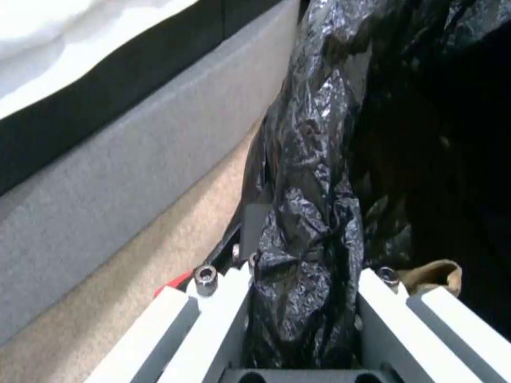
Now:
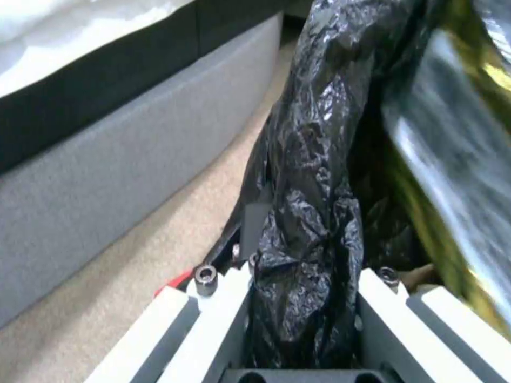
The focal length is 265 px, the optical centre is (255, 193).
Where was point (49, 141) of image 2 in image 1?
[82, 136]
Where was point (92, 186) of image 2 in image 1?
[121, 178]
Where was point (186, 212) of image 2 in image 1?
[210, 200]
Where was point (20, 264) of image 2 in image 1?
[56, 255]
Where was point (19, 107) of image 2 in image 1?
[55, 105]
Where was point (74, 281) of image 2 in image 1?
[105, 270]
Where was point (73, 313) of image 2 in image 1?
[106, 301]
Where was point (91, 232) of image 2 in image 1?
[120, 222]
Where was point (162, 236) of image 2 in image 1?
[188, 226]
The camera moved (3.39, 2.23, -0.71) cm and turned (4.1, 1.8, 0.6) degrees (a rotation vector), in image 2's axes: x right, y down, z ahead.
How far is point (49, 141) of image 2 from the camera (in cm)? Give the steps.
In image 1: (82, 136)
Lens distortion: small, but non-square pixels can throw off triangulation
Depth by eye ~ 34.7 cm
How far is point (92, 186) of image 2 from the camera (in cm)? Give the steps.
In image 1: (121, 178)
Lens distortion: small
Corrected for the turn = (121, 178) rotated by (-4.1, -1.8, -0.6) degrees = (111, 198)
Shift in x = 111 - 92 = 19 px
Pixels from centre = 111 - 255 = -144 px
Depth = (focal length * move right - pixels from centre * move ahead) / shift = (265 * 3.39 - (-144) * (-0.71)) / 19 = (898.35 - 102.24) / 19 = 796.11 / 19 = 41.9 cm
